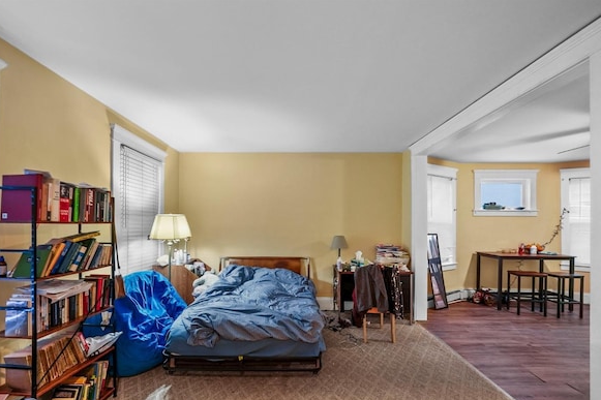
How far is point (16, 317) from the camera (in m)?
1.780
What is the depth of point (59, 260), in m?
1.935
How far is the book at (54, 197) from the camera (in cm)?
188.4
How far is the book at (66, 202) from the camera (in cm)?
198.3
